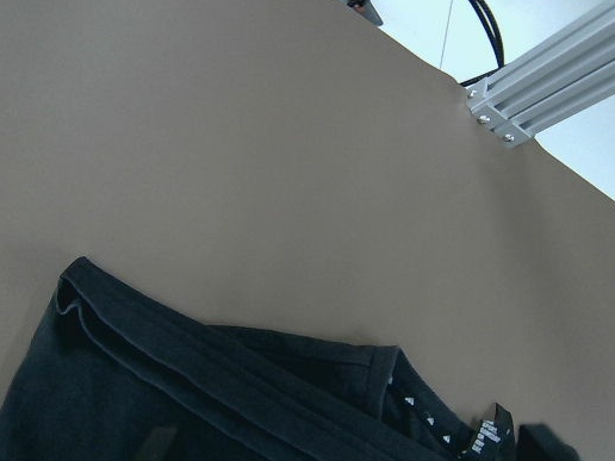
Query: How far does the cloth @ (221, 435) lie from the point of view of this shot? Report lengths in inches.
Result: 11.8 in
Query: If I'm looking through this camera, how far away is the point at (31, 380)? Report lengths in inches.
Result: 10.2 in
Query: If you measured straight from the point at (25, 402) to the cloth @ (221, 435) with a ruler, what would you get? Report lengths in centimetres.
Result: 9.9 cm
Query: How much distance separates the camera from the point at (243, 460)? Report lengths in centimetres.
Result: 30.0 cm
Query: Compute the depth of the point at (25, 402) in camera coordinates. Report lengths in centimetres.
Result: 25.5 cm
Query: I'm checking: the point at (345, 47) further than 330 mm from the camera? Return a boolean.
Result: true
